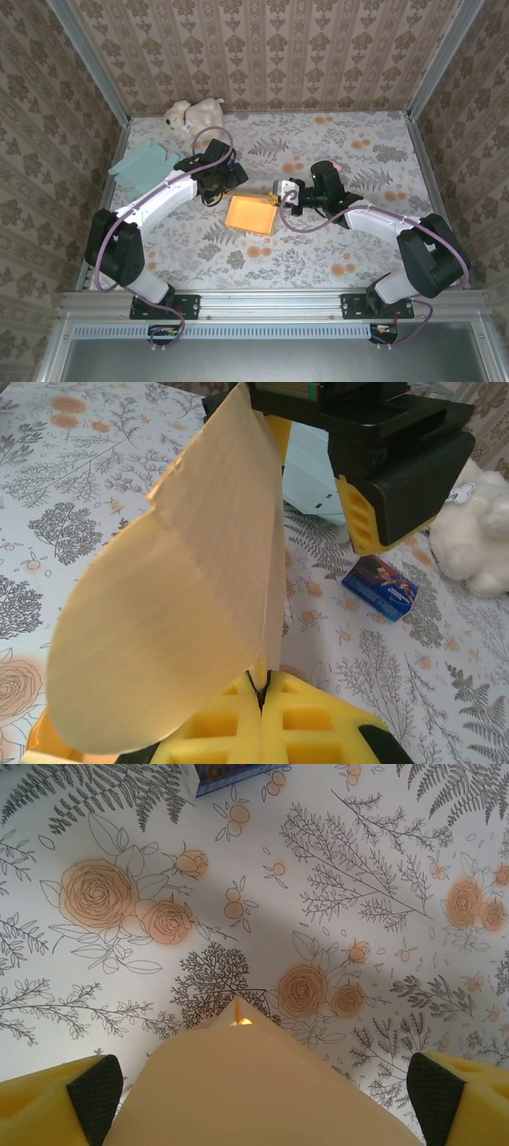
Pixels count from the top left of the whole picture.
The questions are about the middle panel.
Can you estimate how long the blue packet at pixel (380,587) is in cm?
7.3

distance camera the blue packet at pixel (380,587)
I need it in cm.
32.9

